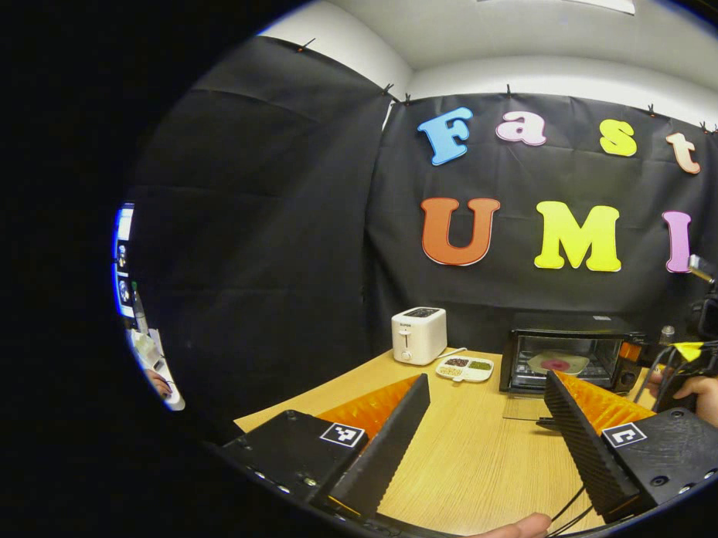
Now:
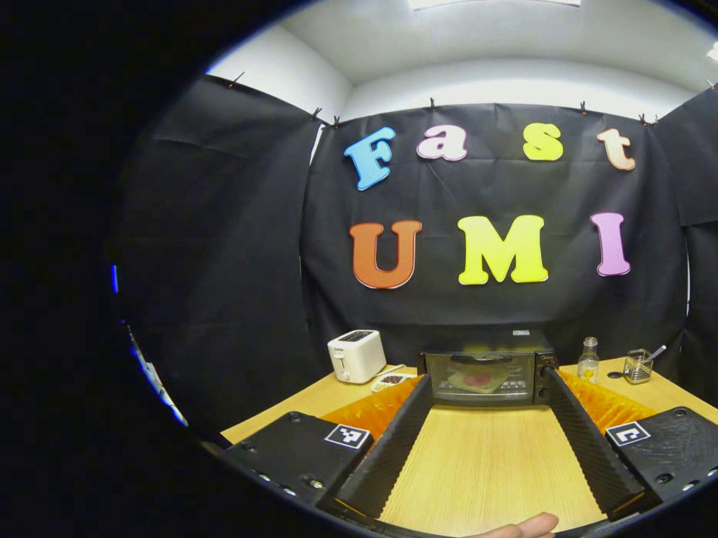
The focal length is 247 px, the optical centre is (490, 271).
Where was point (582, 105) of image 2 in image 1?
[650, 107]
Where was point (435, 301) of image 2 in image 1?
[506, 283]
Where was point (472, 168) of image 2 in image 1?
[551, 155]
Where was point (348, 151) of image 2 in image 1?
[422, 127]
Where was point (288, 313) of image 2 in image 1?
[342, 284]
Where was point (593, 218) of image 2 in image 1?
[664, 215]
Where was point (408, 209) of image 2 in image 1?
[485, 188]
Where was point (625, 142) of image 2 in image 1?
[690, 147]
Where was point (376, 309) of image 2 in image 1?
[442, 287]
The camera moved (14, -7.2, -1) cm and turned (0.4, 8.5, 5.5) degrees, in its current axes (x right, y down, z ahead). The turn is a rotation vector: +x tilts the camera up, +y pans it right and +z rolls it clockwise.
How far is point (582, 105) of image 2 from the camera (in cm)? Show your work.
Same point in image 1: (650, 107)
Lens distortion: too large to triangulate
Depth by eye ≈ 94.2 cm
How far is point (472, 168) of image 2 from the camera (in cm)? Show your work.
Same point in image 1: (551, 155)
Lens distortion: too large to triangulate
Depth by eye ≈ 91.5 cm
